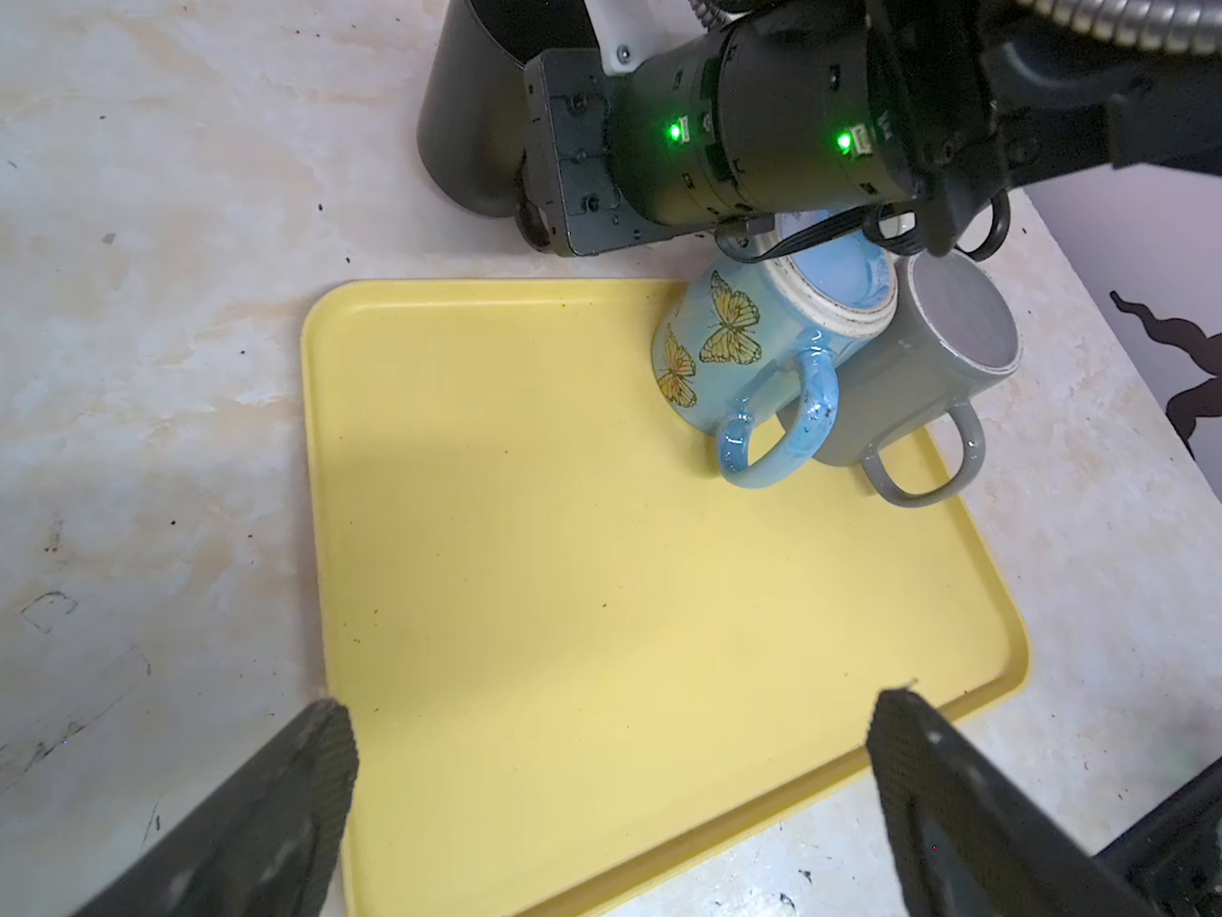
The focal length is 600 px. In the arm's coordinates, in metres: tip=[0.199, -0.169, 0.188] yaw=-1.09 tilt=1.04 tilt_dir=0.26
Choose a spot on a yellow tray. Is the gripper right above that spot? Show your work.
Yellow tray: at (620, 640)
Where the gripper would land: (447, 765)
Offset right in the picture ≈ 0.075 m
Offset up in the picture ≈ 0.048 m
Picture right, in the arm's axes = (cos(yaw), sin(yaw)) = (cos(-1.09), sin(-1.09)) = (0.462, -0.887)
Picture up, in the arm's axes = (-sin(yaw), cos(yaw)) = (0.887, 0.462)
Move = offset right × picture right + offset up × picture up = 0.075 × (0.462, -0.887) + 0.048 × (0.887, 0.462) = (0.077, -0.044) m
New position = tip + move = (0.199, -0.169) + (0.077, -0.044) = (0.276, -0.213) m
Distance to move = √(0.077² + (-0.044)²) = 0.089 m
Lined up (within 0.02 m)? 0.089 ≥ 0.02, so no
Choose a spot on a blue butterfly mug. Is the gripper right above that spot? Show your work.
Blue butterfly mug: at (764, 324)
Where the gripper would land: (447, 765)
Offset right in the picture ≈ 0.113 m
Offset up in the picture ≈ 0.164 m
Picture right, in the arm's axes = (cos(yaw), sin(yaw)) = (cos(-1.09), sin(-1.09)) = (0.462, -0.887)
Picture up, in the arm's axes = (-sin(yaw), cos(yaw)) = (0.887, 0.462)
Move = offset right × picture right + offset up × picture up = 0.113 × (0.462, -0.887) + 0.164 × (0.887, 0.462) = (0.198, -0.024) m
New position = tip + move = (0.199, -0.169) + (0.198, -0.024) = (0.397, -0.193) m
Distance to move = √(0.198² + (-0.024)²) = 0.199 m
Lined up (within 0.02 m)? 0.199 ≥ 0.02, so no
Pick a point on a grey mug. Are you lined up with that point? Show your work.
Grey mug: at (945, 351)
Where the gripper would land: (447, 765)
Offset right in the picture ≈ 0.200 m
Offset up in the picture ≈ 0.158 m
Picture right, in the arm's axes = (cos(yaw), sin(yaw)) = (cos(-1.09), sin(-1.09)) = (0.462, -0.887)
Picture up, in the arm's axes = (-sin(yaw), cos(yaw)) = (0.887, 0.462)
Move = offset right × picture right + offset up × picture up = 0.200 × (0.462, -0.887) + 0.158 × (0.887, 0.462) = (0.233, -0.104) m
New position = tip + move = (0.199, -0.169) + (0.233, -0.104) = (0.432, -0.273) m
Distance to move = √(0.233² + (-0.104)²) = 0.255 m
Lined up (within 0.02 m)? 0.255 ≥ 0.02, so no
